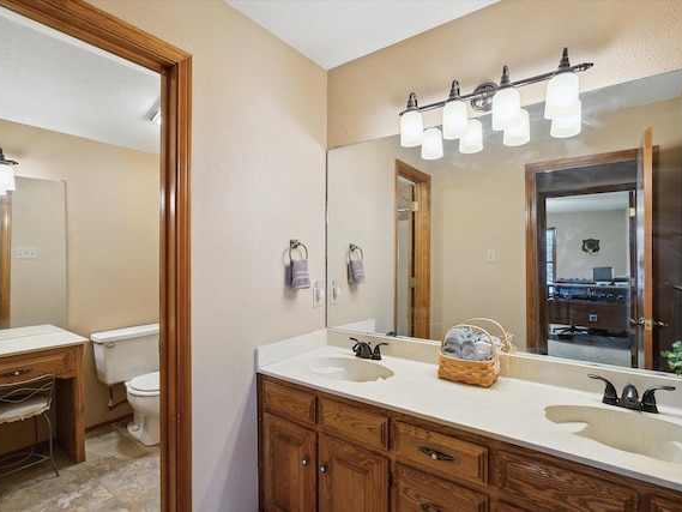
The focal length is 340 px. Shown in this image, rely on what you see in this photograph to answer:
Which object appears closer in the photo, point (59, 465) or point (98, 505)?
point (98, 505)

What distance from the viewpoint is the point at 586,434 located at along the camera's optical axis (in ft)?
4.03

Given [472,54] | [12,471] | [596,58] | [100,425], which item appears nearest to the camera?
[596,58]

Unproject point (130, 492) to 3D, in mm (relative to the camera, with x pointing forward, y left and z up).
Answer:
(1968, 1260, -1409)

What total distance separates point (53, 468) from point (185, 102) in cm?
250

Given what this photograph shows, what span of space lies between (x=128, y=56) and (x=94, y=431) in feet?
9.15

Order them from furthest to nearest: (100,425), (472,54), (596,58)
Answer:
(100,425), (472,54), (596,58)

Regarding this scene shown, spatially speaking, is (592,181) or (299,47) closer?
(592,181)

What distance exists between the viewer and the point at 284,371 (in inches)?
63.6

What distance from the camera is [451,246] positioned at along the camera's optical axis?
5.79ft

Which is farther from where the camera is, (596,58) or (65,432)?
(65,432)

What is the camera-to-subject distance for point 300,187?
6.34 ft

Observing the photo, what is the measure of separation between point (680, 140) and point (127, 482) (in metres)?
3.24

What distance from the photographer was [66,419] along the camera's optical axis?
2.32m

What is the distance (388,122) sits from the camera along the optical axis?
1.90 meters

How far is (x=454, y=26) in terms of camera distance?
1.67 m

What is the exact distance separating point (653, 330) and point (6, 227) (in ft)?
11.5

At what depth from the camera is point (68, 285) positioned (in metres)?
2.50

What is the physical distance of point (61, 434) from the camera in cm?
237

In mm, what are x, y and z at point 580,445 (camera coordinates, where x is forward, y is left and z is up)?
(972, -669, -530)

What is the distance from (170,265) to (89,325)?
1849 mm

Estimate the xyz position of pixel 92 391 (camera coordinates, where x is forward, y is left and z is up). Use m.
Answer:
(2.62, 1.98, -1.08)

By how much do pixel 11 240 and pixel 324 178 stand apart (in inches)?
84.2
